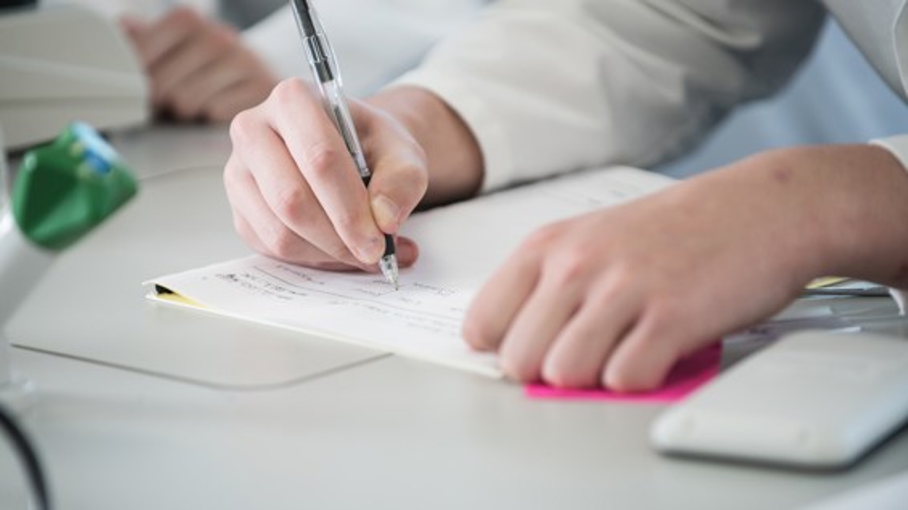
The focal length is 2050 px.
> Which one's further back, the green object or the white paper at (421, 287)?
The white paper
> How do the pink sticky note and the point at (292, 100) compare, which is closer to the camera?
The pink sticky note
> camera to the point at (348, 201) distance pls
100.1 cm
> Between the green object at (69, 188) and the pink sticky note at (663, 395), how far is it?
25.6 cm
